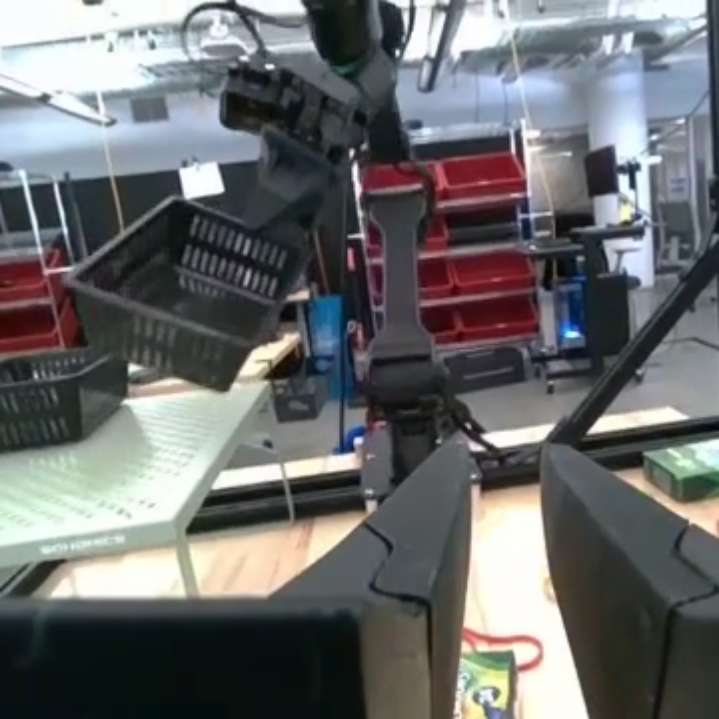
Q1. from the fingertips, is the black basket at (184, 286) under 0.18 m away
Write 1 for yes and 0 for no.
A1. 0

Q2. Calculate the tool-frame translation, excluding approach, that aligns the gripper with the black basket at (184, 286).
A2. 0.214 m to the left, 0.056 m down

